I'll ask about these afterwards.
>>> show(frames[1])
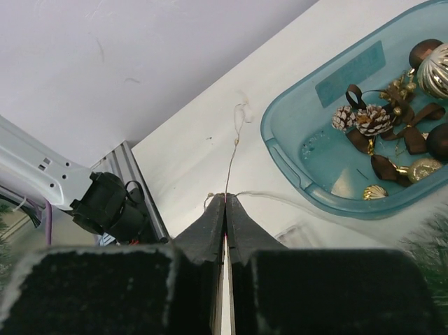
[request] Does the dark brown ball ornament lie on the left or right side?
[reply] right
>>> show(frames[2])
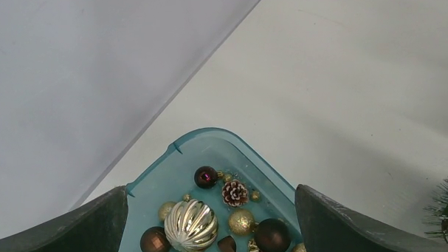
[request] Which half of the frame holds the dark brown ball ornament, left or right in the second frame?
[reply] left
